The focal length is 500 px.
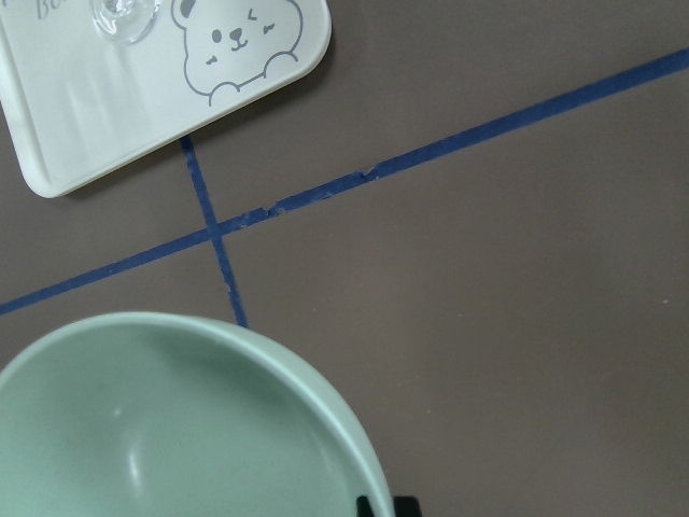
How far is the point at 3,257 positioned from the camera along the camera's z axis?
0.48 meters

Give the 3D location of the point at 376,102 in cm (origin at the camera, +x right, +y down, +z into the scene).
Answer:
(2.0, -10.1, 32.7)

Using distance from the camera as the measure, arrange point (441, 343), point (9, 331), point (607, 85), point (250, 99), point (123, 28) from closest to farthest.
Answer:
1. point (607, 85)
2. point (441, 343)
3. point (250, 99)
4. point (123, 28)
5. point (9, 331)

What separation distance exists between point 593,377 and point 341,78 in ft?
0.81

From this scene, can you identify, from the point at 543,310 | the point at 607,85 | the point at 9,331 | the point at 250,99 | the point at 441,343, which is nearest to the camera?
the point at 607,85

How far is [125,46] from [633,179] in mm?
377

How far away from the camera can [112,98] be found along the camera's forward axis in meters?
0.41

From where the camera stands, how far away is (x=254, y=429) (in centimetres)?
18.9

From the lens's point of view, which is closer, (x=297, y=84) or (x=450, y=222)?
(x=450, y=222)

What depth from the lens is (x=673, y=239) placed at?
274mm

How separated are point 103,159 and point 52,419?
0.29m

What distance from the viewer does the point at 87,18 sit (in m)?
0.41

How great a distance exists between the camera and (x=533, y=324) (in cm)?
30.7

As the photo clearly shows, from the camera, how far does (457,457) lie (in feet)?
1.10

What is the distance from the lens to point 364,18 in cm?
32.4

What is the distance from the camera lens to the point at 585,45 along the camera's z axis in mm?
279

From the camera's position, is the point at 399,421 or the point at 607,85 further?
the point at 399,421

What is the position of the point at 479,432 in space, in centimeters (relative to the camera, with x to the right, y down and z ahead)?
(8.8, 11.5, 32.7)

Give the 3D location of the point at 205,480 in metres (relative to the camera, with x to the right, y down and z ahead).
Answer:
(-0.053, 0.085, 0.189)

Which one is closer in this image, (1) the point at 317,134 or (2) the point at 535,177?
(2) the point at 535,177

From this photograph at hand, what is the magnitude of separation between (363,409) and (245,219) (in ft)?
0.54

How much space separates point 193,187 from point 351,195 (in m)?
0.13

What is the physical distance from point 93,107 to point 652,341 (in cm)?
44.3
